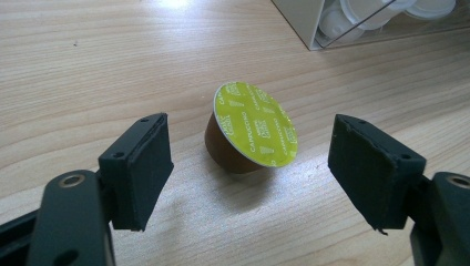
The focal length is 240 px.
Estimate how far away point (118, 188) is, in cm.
7.2
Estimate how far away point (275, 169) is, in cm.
15.2
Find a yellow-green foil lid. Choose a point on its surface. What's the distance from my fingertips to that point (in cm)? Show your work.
Where the fingertips would meet: at (256, 137), depth ~ 11.2 cm
Yellow-green foil lid: at (253, 121), depth ~ 12.4 cm
Ahead = object depth - fingertip depth = 12.4 - 11.2 = 1.2 cm
Right of the fingertips ~ -0.1 cm
Down from the fingertips ~ -0.8 cm
Straight-line distance = sqrt(ahead**2 + right**2 + down**2) = sqrt(1.2**2 + (-0.1)**2 + (-0.8)**2) = 1.4 cm
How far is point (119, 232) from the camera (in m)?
0.12
